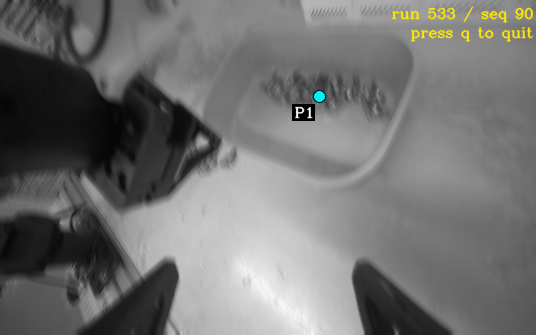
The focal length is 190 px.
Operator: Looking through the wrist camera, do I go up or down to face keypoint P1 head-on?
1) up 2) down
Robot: 1
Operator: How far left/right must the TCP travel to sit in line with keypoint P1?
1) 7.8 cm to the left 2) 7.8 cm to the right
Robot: 2
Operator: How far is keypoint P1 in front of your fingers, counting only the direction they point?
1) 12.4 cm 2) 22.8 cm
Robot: 2
